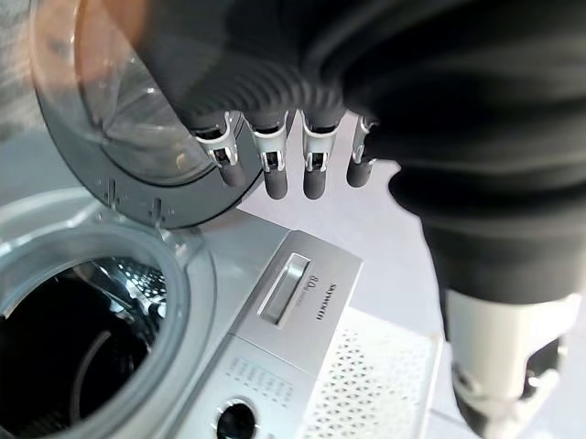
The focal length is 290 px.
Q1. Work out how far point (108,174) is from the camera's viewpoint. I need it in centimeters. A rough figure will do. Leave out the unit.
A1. 40

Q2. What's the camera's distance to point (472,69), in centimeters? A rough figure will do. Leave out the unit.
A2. 5

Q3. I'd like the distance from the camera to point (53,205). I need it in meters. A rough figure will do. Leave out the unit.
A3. 0.44

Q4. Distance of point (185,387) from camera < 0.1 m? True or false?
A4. False.

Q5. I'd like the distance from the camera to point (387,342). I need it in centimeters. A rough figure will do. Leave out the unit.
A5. 42

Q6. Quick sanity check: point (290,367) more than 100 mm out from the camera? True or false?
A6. True.

